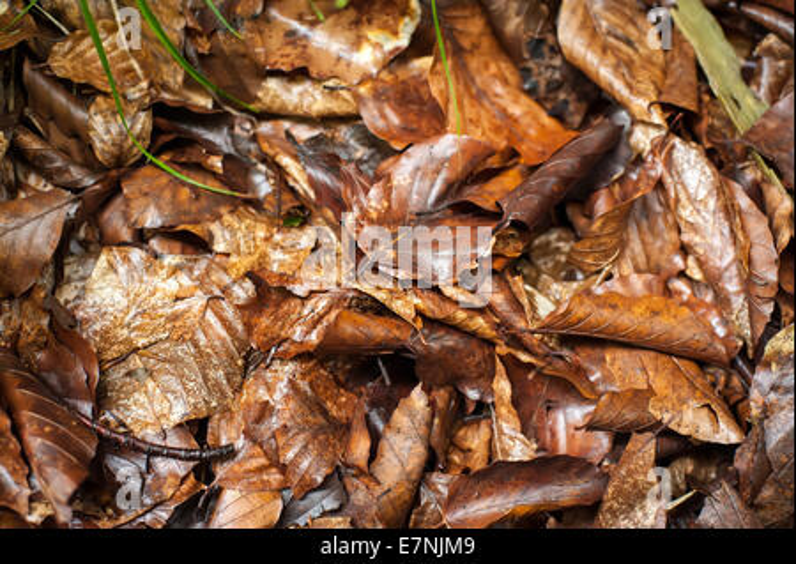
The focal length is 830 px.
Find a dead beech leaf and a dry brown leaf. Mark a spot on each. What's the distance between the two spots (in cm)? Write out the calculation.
Dead beech leaf: pixel (710, 228), depth ~ 31.8 cm
Dry brown leaf: pixel (163, 336), depth ~ 32.3 cm
Gap in the image plane ~ 21.6 cm
Depth gap = 32.3 - 31.8 = 0.5 cm
Straight-line distance = sqrt(gap in the image plane**2 + depth gap**2) = sqrt(21.6**2 + 0.5**2) = 21.6 cm
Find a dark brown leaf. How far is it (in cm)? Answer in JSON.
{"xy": [522, 490], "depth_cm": 29.1}
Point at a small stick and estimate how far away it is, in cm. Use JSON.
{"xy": [153, 446], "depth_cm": 29.9}
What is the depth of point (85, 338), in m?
0.318
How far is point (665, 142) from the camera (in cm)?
32.9
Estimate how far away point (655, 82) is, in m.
0.338
